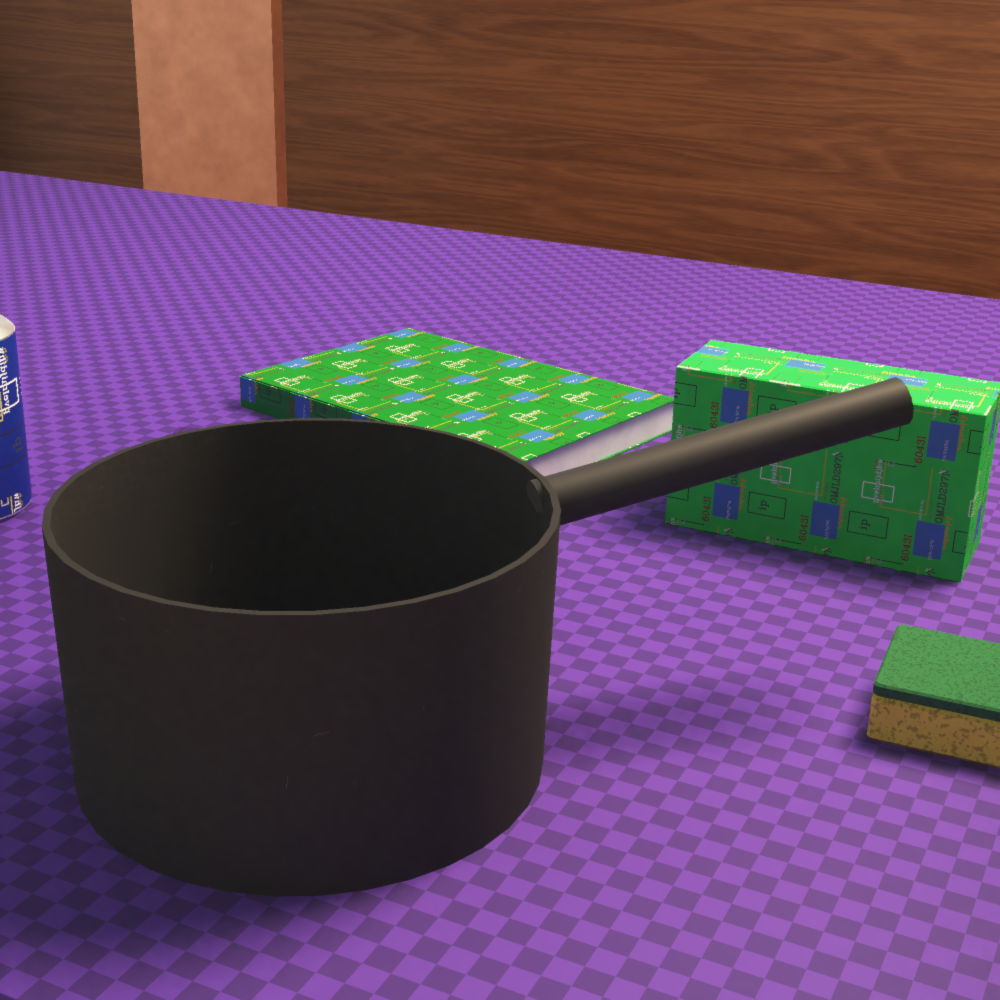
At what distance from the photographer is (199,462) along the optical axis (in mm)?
668

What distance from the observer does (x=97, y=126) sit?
3.992 meters

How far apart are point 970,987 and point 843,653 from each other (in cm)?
24.0

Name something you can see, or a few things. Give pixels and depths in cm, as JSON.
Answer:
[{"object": "box", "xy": [850, 486], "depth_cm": 81.7}, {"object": "pot", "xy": [346, 694], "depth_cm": 51.5}]

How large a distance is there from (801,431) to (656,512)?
0.255 m

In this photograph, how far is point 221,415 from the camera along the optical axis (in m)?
1.033

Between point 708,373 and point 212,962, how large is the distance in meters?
0.447

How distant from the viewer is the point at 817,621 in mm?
762

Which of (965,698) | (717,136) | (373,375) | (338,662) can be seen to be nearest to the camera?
(338,662)

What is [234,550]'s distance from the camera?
69.2 cm

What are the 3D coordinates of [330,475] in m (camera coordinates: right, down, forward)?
(-0.078, -0.011, 0.690)

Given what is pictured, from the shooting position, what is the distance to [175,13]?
2.795 metres

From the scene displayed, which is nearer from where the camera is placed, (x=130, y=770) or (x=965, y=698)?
(x=130, y=770)

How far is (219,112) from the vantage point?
2825mm

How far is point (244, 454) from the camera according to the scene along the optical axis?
67.8 cm

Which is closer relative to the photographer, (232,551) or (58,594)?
(58,594)

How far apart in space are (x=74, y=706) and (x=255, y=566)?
14.9cm

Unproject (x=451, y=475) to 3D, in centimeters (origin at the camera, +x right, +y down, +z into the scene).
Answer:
(-2.2, -1.1, 67.2)
